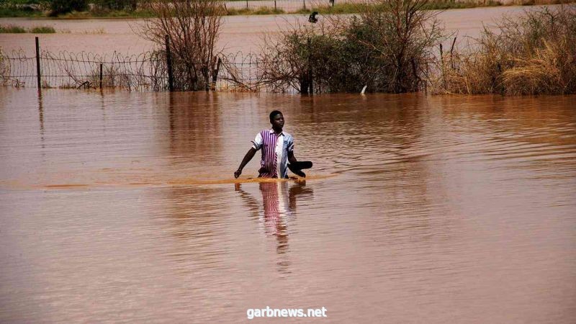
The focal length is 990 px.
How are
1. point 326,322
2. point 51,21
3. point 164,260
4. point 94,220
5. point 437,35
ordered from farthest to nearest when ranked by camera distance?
1. point 51,21
2. point 437,35
3. point 94,220
4. point 164,260
5. point 326,322

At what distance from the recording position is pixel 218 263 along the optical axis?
28.5 feet

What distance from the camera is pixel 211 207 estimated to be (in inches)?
453

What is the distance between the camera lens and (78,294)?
25.8 ft

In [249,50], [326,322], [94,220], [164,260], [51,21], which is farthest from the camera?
[51,21]

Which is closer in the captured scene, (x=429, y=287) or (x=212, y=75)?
(x=429, y=287)

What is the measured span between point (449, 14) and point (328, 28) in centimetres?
3844

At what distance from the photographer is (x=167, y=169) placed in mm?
14969

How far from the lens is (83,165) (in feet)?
50.8

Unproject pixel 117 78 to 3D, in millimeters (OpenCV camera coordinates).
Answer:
(-5817, -2853, 33750)

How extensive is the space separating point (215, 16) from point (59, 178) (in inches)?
705

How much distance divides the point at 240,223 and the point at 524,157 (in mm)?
5747

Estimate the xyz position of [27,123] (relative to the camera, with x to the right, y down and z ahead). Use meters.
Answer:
(-6.01, -0.89, 22.84)

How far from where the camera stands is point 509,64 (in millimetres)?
26156

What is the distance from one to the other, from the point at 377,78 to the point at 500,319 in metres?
22.4

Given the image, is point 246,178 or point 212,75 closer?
point 246,178

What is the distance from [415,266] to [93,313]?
2684 millimetres

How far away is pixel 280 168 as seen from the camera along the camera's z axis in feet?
42.3

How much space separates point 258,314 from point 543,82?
63.3 feet

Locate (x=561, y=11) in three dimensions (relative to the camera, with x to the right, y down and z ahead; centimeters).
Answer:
(786, -433, 2847)

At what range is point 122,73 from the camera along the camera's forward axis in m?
33.8

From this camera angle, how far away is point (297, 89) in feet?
99.1

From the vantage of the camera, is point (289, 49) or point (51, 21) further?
point (51, 21)
